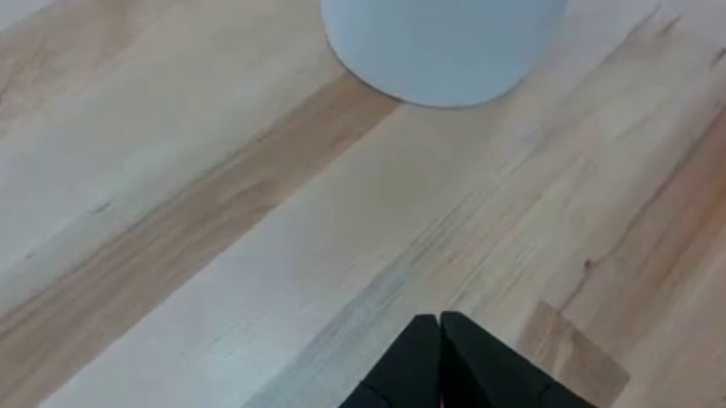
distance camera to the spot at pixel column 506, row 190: 21.1 centimetres.
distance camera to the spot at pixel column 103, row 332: 17.6 centimetres.
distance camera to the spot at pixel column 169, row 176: 20.3 centimetres.
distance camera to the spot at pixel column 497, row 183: 21.2 centimetres.
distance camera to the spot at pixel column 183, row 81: 22.2 centimetres.
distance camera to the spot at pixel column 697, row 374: 18.3 centimetres.
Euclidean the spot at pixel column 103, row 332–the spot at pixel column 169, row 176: 5.8 centimetres.
